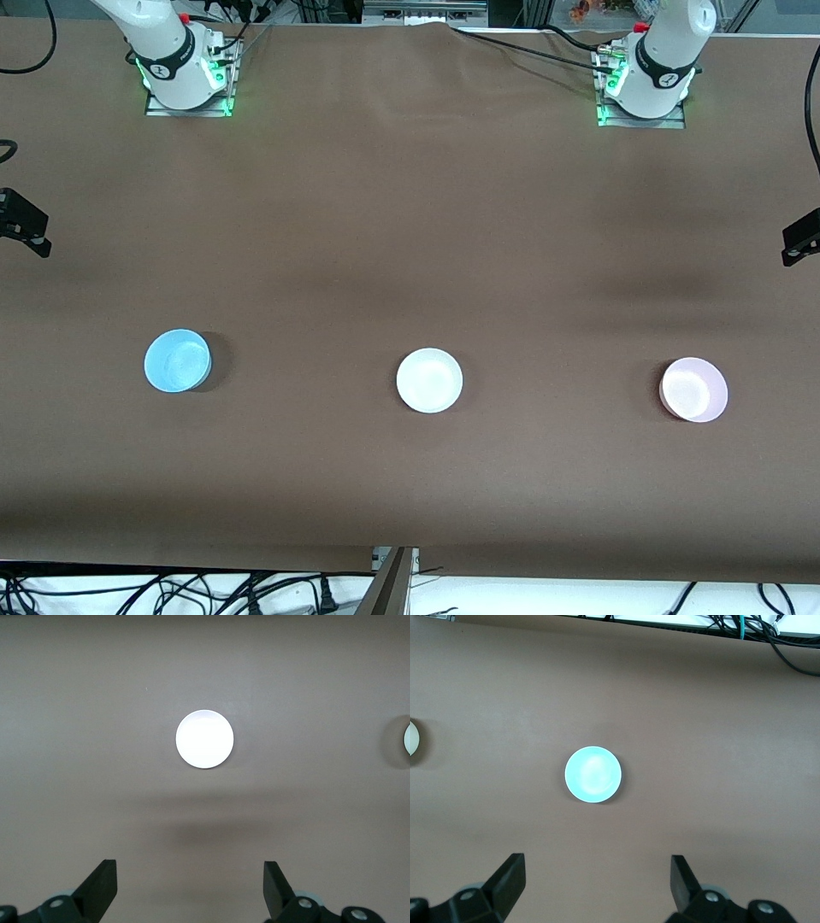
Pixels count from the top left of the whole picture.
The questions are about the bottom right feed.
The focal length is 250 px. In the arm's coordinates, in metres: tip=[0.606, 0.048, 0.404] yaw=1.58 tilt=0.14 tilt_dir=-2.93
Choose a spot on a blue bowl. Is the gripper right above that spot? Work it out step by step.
Blue bowl: pixel (593, 775)
Where the gripper would land: (615, 800)
Gap right in the image ≈ -0.050 m
Gap up in the image ≈ 0.057 m
Image right, in the arm's axes = (cos(yaw), sin(yaw)) = (cos(1.58), sin(1.58)) = (-0.009, 1.000)
Image up, in the arm's axes = (-sin(yaw), cos(yaw)) = (-1.000, -0.009)
Move = gap right × image right + gap up × image up = -0.050 × (-0.009, 1.000) + 0.057 × (-1.000, -0.009) = (-0.057, -0.051) m
Goal = tip + move = (0.606, 0.048) + (-0.057, -0.051) = (0.549, -0.003) m
Distance to move = √((-0.057)² + (-0.051)²) = 0.076 m
Lined up (within 0.02 m)? 0.076 ≥ 0.02, so no
